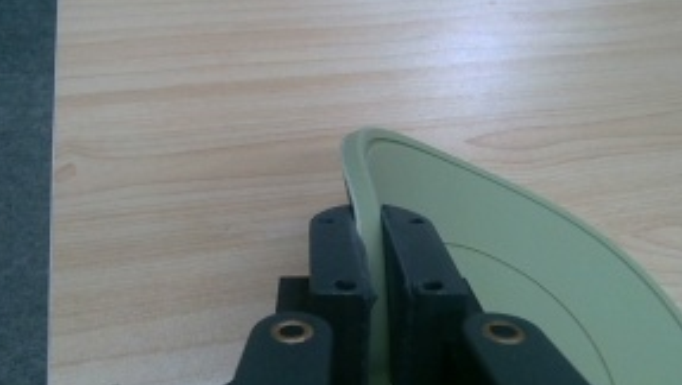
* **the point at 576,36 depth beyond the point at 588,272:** 10 cm
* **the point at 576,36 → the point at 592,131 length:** 7 cm
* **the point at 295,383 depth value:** 6 cm
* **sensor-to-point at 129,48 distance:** 22 cm
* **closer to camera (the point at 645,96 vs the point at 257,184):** the point at 257,184
